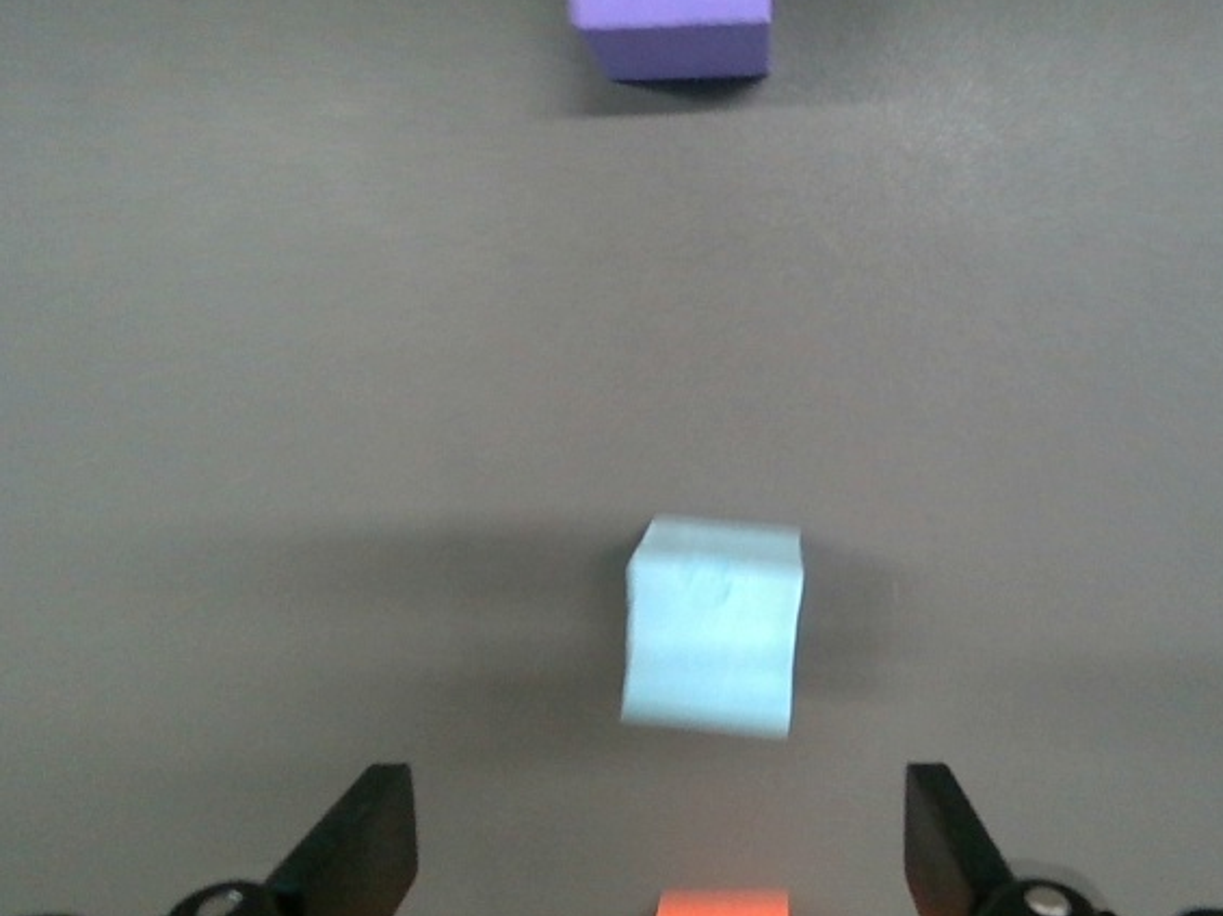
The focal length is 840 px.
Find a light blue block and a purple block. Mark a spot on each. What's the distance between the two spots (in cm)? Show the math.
Light blue block: at (715, 585), depth ~ 28.3 cm
Purple block: at (652, 27), depth ~ 25.8 cm
Gap in the image plane ~ 17.7 cm
Depth gap = 28.3 - 25.8 = 2.5 cm
Distance = sqrt(gap in the image plane**2 + depth gap**2) = sqrt(17.7**2 + 2.5**2) = 17.9 cm
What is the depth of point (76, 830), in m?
0.403
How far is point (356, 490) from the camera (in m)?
0.355
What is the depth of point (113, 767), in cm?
39.4
